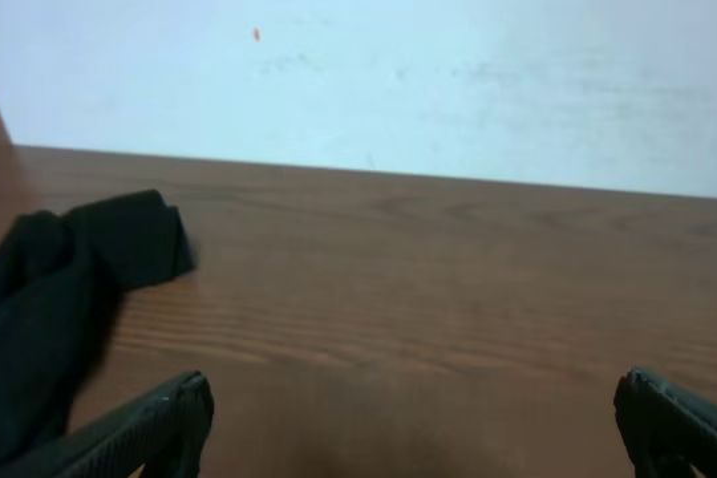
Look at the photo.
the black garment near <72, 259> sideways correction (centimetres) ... left: 25
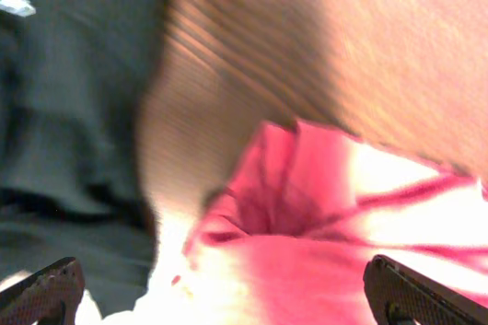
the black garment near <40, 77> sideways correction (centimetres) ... left: 11
